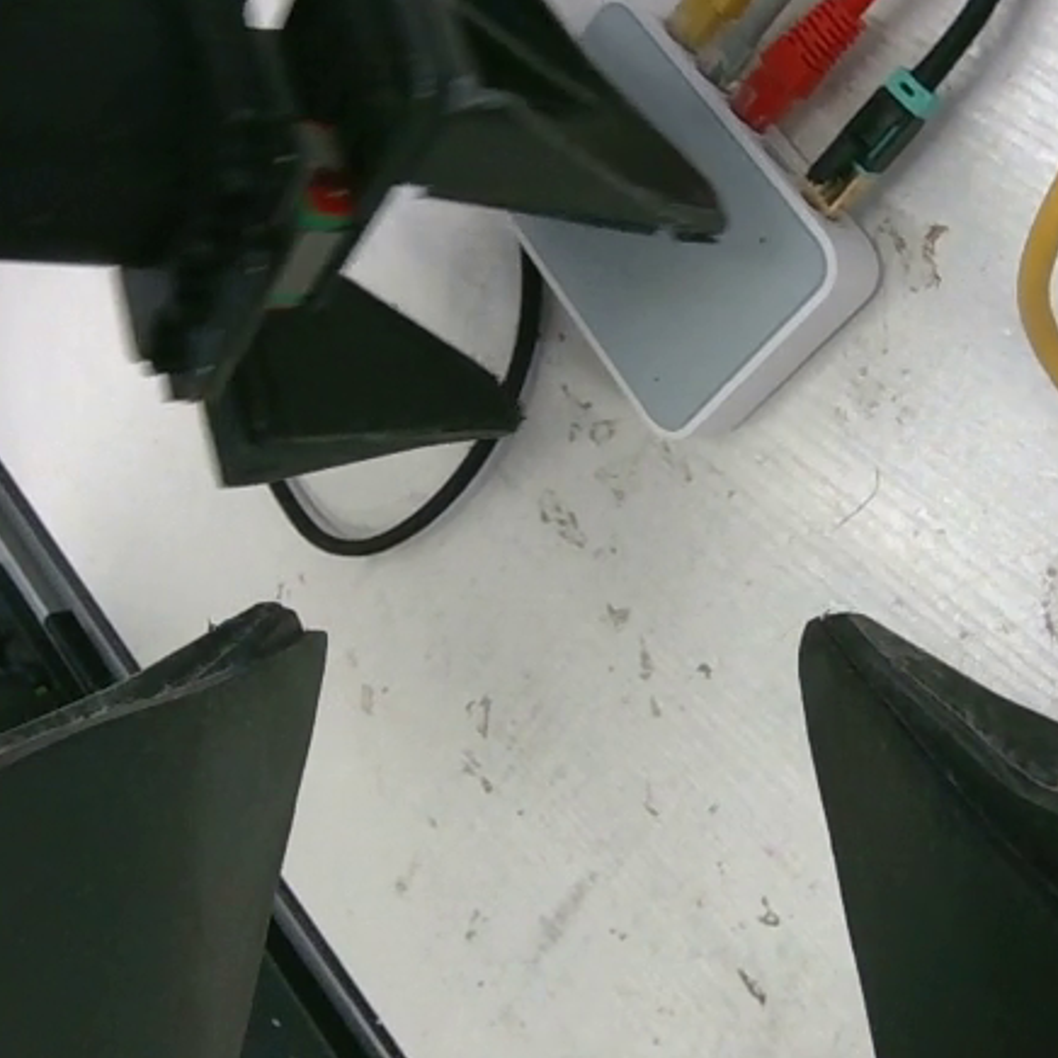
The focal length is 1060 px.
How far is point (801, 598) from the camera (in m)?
0.281
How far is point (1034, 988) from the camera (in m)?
0.077
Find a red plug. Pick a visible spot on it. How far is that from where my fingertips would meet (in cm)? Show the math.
Where the fingertips would meet: pixel (555, 625), depth: about 14.9 cm
Red plug: pixel (801, 54), depth: about 24.6 cm
Forward = object depth - fingertip depth = 24.6 - 14.9 = 9.7 cm
Right of the fingertips: about 5.6 cm
Down from the fingertips: about -12.2 cm
Total distance = sqrt(forward^2 + right^2 + down^2) = sqrt(9.7^2 + 5.6^2 + (-12.2)^2) = 16.6 cm
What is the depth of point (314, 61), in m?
0.189
